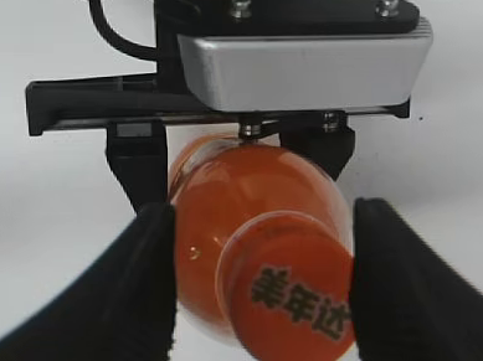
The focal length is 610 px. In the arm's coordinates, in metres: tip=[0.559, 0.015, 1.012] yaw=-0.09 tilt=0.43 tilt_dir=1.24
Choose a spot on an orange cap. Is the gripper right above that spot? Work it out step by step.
Orange cap: at (284, 269)
Spot straight below the gripper: (266, 244)
Error right in the image: about 0.003 m
Error up in the image: about -0.005 m
Image right, in the arm's axes = (cos(yaw), sin(yaw)) = (cos(-0.09), sin(-0.09)) = (0.996, -0.090)
Image up, in the arm's axes = (-sin(yaw), cos(yaw)) = (0.090, 0.996)
Move = error right * image right + error up * image up = 0.003 * (0.996, -0.090) + (-0.005) * (0.090, 0.996) = (0.003, -0.005) m
Target = tip + move = (0.559, 0.015) + (0.003, -0.005) = (0.562, 0.010) m
Length of the move = sqrt(0.003^2 + (-0.005)^2) = 0.006 m
Lined up (within 0.02 m)? 0.006 < 0.02, so yes
